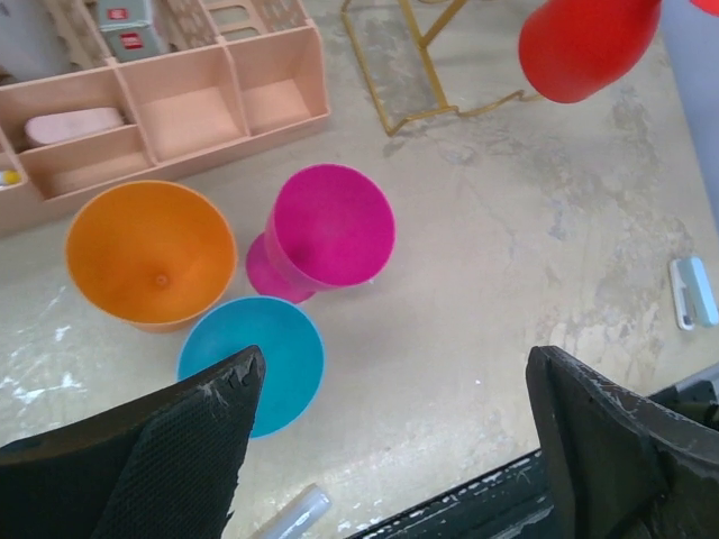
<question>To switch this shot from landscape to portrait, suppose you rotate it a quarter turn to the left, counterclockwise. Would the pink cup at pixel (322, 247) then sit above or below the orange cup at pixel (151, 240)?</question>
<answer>above</answer>
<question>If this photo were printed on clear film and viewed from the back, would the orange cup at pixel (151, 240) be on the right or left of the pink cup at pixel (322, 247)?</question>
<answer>right</answer>
